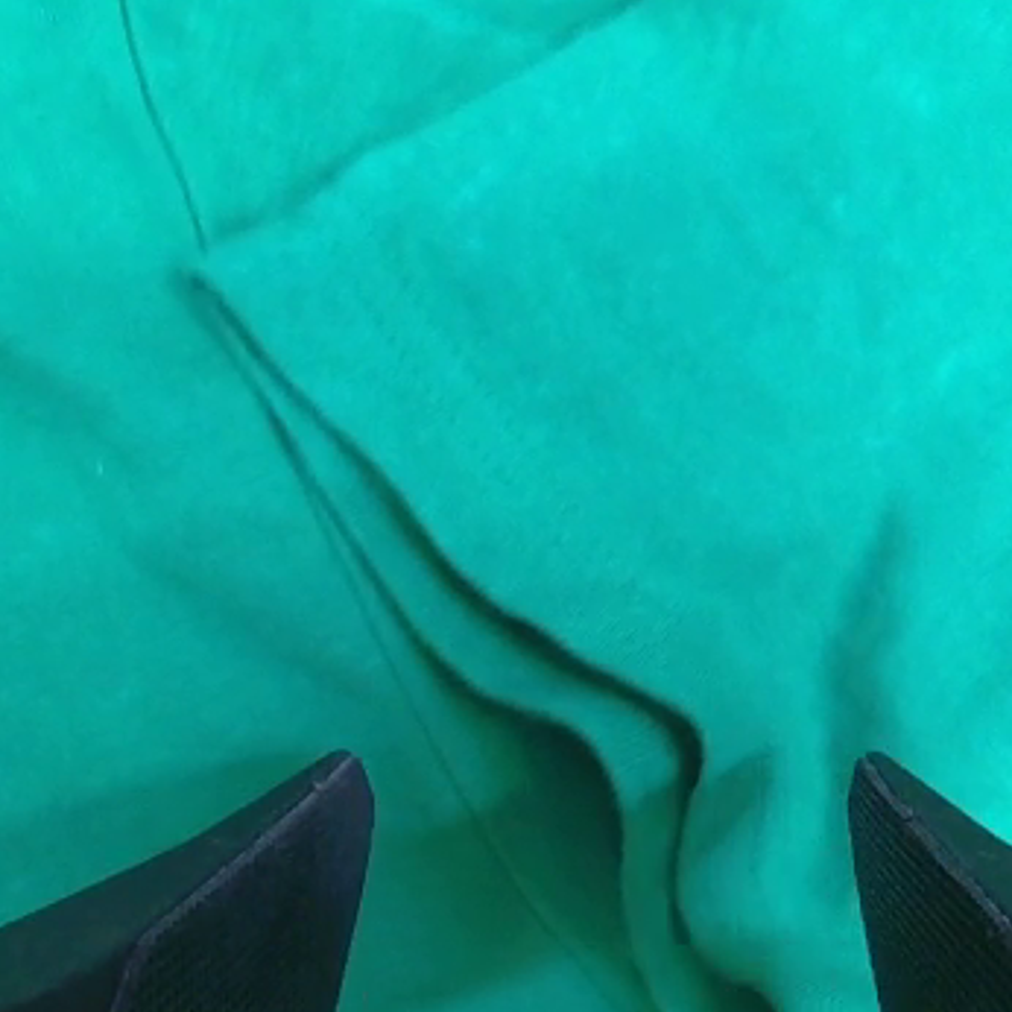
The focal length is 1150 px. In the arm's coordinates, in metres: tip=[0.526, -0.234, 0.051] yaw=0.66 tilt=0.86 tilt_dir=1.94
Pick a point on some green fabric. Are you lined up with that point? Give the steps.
Green fabric: at (627, 369)
Spot straight below the gripper: (565, 751)
Gap right in the picture ≈ 0.009 m
Gap up in the picture ≈ 0.056 m
Picture right, in the arm's axes = (cos(yaw), sin(yaw)) = (cos(0.66), sin(0.66)) = (0.790, 0.613)
Picture up, in the arm's axes = (-sin(yaw), cos(yaw)) = (-0.613, 0.790)
Move = gap right × picture right + gap up × picture up = 0.009 × (0.790, 0.613) + 0.056 × (-0.613, 0.790) = (-0.027, 0.050) m
Goal = tip + move = (0.526, -0.234) + (-0.027, 0.050) = (0.499, -0.184) m
Distance to move = √((-0.027)² + 0.050²) = 0.057 m
Lined up (within 0.02 m)? 0.057 ≥ 0.02, so no
